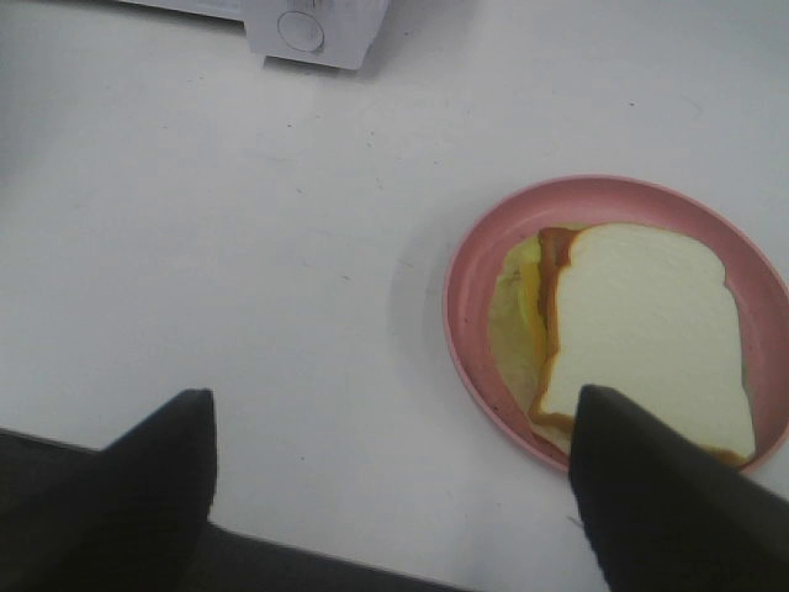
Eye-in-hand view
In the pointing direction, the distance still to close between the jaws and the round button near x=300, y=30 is 40.3cm.
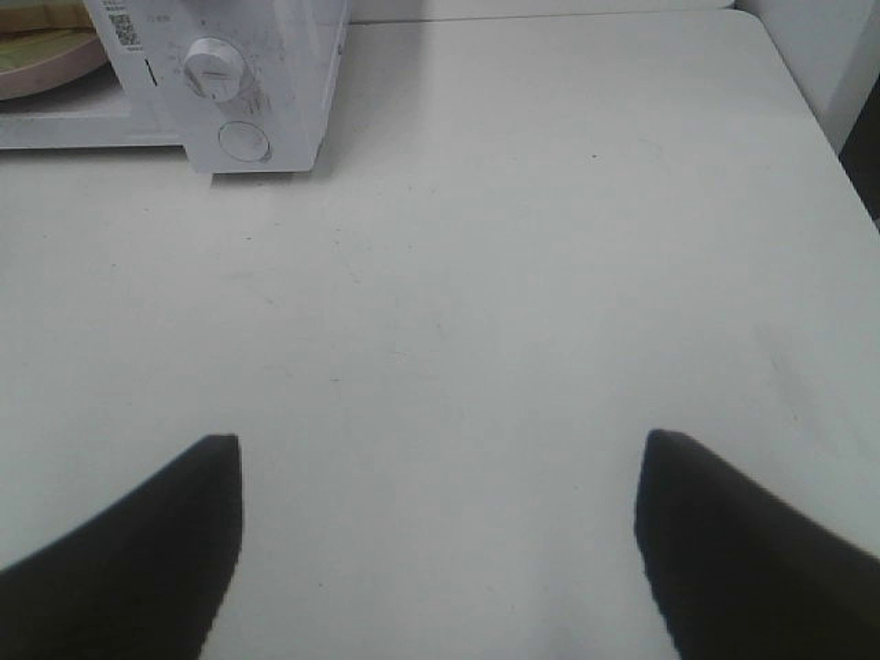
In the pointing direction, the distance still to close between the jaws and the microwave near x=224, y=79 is 36.9cm.
